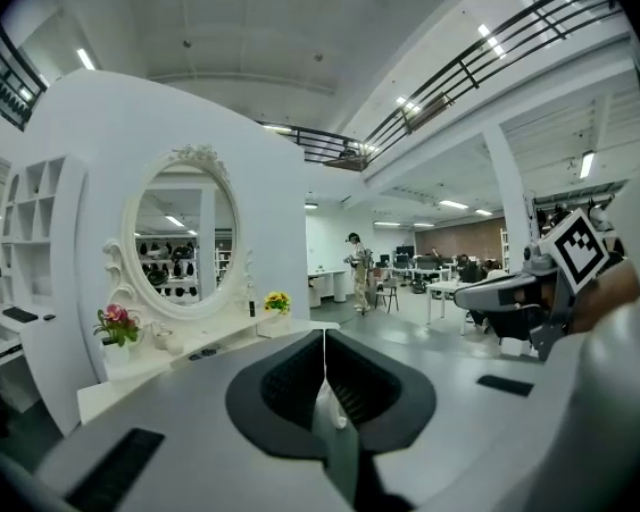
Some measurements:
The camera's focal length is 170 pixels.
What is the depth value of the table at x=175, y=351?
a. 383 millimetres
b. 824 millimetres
a
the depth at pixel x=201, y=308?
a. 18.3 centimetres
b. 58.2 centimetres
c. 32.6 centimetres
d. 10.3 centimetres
b
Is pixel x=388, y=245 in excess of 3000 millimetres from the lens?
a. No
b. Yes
b
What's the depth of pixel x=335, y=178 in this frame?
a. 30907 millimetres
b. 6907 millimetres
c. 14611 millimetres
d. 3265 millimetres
d
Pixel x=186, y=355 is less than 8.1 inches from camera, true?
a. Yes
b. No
b
